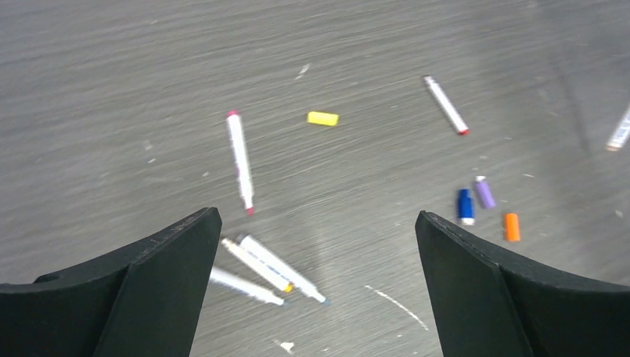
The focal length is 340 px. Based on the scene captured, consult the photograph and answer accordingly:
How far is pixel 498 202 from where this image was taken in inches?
15.13

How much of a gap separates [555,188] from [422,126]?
0.18m

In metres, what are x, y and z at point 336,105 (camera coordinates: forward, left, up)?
(0.386, -0.025, 0.083)

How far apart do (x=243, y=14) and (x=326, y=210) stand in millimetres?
249

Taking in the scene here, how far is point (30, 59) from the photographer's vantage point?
0.35 metres

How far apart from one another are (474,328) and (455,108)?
36.1cm

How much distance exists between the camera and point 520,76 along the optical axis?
1.400 feet

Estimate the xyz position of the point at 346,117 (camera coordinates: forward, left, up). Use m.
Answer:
(0.384, -0.036, 0.069)

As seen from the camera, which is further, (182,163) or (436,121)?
(436,121)

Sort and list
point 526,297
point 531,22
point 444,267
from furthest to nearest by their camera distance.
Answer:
point 531,22 → point 444,267 → point 526,297

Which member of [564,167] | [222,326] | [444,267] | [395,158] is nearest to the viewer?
[444,267]

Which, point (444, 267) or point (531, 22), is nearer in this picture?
point (444, 267)

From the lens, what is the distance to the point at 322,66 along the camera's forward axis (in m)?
0.40

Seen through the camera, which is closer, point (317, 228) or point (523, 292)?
point (523, 292)

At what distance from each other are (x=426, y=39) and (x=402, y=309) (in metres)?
0.32

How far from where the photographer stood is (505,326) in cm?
7.5

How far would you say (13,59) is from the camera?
13.90 inches

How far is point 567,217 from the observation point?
0.39 m

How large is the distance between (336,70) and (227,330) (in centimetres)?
30.1

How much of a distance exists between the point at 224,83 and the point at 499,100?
1.093ft

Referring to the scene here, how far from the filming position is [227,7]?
1.302 ft

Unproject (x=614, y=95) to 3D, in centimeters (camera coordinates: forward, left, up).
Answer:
(43.9, -40.1, 11.0)

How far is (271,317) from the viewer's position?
0.33 metres
